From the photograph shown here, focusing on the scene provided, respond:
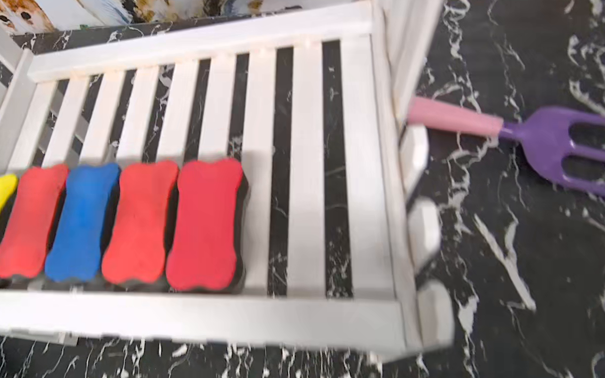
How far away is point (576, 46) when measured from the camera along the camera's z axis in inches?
15.76

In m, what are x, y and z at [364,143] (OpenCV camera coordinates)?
(0.034, -0.024, 0.210)

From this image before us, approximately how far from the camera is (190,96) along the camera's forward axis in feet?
0.810

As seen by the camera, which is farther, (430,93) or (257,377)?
(430,93)

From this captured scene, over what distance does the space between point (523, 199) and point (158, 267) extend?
31.4 cm

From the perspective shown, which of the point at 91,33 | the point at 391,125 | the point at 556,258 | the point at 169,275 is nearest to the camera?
the point at 169,275

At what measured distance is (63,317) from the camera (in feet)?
0.547

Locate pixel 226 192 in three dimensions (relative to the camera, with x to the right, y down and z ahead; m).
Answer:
(-0.044, 0.002, 0.186)

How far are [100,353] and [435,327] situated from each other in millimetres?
307

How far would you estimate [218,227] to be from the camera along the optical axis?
176mm

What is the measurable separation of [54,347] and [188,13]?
1.513 feet

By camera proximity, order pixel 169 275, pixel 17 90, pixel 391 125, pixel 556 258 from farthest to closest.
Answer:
pixel 556 258, pixel 17 90, pixel 391 125, pixel 169 275

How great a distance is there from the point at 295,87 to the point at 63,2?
1.697 ft

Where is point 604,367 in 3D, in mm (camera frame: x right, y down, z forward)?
(213, 122, 270)

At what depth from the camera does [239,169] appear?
193 mm

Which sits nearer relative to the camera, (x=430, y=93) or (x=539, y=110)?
(x=539, y=110)

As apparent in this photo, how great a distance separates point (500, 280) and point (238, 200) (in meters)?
0.235

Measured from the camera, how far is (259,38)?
251mm

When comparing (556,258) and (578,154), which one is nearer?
(556,258)

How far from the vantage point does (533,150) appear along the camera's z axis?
1.115ft

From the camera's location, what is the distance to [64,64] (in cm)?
26.5

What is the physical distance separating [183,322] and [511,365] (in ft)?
0.824

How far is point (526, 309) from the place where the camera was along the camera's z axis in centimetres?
29.0
